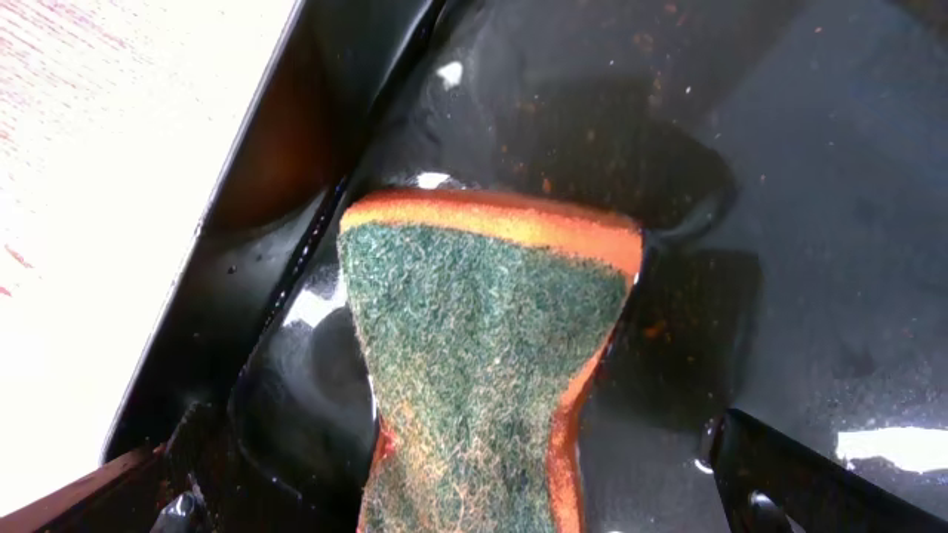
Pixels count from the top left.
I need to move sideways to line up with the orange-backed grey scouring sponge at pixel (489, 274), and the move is 3 millimeters to the right.
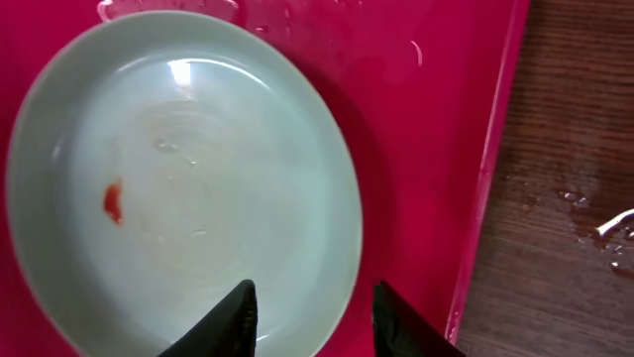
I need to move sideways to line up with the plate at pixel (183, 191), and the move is 69 millimeters to the left.
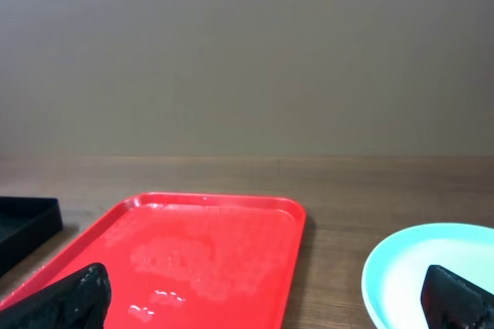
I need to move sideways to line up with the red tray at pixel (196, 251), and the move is 89 millimeters to the left.
